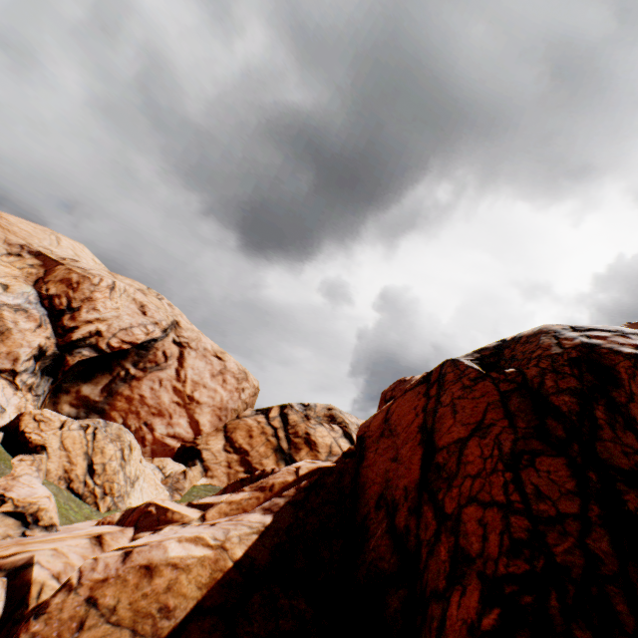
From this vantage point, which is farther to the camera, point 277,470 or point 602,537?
point 277,470

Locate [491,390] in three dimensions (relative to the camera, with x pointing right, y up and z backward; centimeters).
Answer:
(617, -254, -1138)

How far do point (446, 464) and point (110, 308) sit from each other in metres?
35.4

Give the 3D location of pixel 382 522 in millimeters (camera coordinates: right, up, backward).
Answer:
(2287, -7364, -11523)

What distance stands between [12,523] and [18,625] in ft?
23.0

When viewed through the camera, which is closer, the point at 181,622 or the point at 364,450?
the point at 181,622

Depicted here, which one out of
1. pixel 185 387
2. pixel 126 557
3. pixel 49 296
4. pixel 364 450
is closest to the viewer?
pixel 126 557

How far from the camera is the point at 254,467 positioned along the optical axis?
3431 cm

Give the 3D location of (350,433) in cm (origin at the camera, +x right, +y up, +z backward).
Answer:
(412, -1496, -4181)

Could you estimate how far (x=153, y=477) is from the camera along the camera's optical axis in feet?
86.8

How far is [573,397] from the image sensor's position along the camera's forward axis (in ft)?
31.8

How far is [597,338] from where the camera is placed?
453 inches

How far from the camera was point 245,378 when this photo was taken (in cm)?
4466

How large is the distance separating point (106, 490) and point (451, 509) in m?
22.4

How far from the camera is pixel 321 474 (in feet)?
46.9

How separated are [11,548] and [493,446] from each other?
17.6 m

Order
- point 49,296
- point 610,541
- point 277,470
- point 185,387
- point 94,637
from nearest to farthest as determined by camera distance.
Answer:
1. point 610,541
2. point 94,637
3. point 277,470
4. point 49,296
5. point 185,387

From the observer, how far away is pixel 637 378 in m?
9.77

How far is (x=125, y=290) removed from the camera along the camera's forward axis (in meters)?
36.2

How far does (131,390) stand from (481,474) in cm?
3595

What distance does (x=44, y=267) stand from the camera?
3269 centimetres

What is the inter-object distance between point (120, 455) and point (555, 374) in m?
27.5
